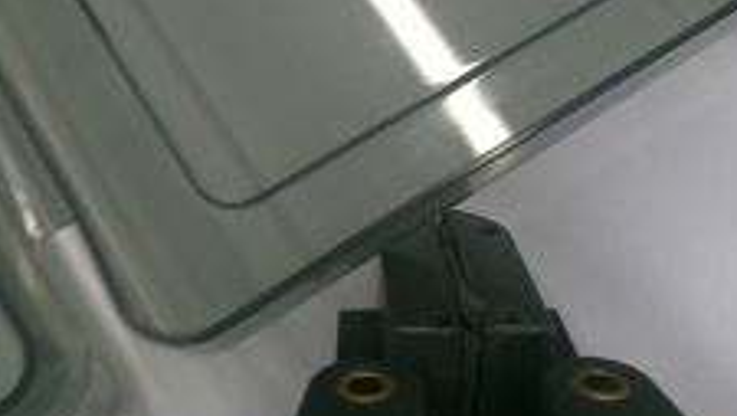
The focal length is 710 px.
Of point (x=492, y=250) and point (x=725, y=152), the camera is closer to point (x=492, y=250).
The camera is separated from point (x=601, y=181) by 12.4 cm.
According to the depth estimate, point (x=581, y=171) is 12.4 cm from the camera.
